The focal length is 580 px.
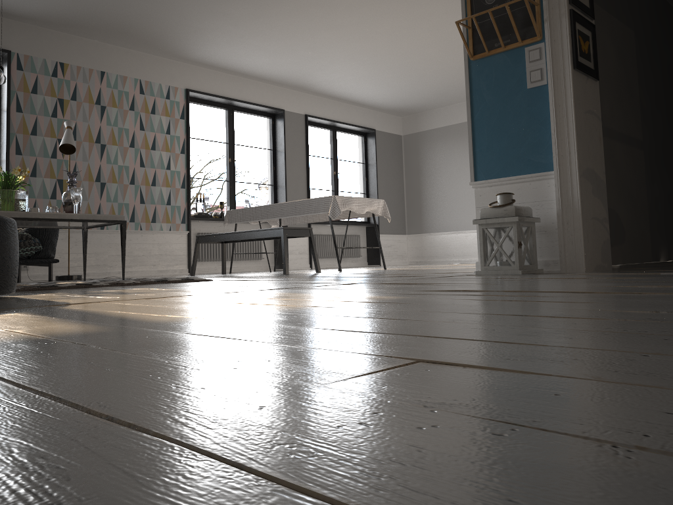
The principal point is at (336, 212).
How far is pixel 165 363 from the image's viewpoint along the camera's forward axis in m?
0.63

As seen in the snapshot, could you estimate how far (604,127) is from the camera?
4.94 metres

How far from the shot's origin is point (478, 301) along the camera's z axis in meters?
1.40

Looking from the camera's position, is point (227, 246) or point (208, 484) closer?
point (208, 484)

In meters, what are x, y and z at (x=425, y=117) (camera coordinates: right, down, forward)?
(1.76, -1.88, 11.47)

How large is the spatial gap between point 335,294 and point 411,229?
387 inches

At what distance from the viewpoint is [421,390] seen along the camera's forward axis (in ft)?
1.55

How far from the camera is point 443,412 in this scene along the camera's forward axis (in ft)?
1.31

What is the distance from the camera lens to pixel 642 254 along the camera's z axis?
5364 mm

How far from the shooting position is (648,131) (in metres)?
5.81

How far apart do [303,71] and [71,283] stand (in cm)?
600

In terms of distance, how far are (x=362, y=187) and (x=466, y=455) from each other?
11090 mm

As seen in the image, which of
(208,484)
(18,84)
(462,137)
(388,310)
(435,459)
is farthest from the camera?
(462,137)

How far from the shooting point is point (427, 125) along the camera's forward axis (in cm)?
1143

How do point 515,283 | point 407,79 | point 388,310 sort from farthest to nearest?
1. point 407,79
2. point 515,283
3. point 388,310

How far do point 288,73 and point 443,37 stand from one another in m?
2.50

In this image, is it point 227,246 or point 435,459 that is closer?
point 435,459

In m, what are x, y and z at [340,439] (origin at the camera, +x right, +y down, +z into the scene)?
(0.00, 0.13, 0.34)

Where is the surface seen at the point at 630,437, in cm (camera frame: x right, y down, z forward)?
(17, 13, 34)

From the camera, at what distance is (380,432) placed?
357mm

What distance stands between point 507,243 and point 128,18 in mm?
5414

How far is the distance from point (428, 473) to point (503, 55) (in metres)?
3.74

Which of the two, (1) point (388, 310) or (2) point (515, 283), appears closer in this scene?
(1) point (388, 310)
